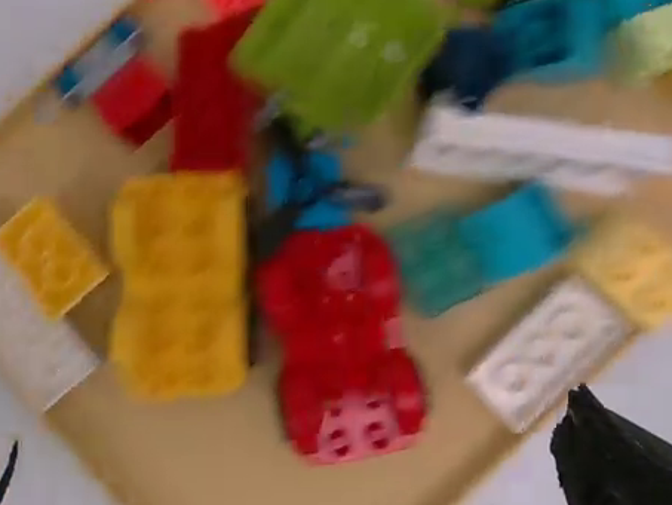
- Horizontally, relative to the yellow block @ <178, 287>, is the small brick @ <54, 256> left or right in the picture?
- Left
- With the yellow block @ <178, 287> as the goal, is the required motion of the long brick @ <12, 317> to the left or to the right in the image?
- Right
- Is the small brick @ <54, 256> small enough across to fit between gripper fingers set to 66 mm? Write 1 for yes and 0 for no.
- 1
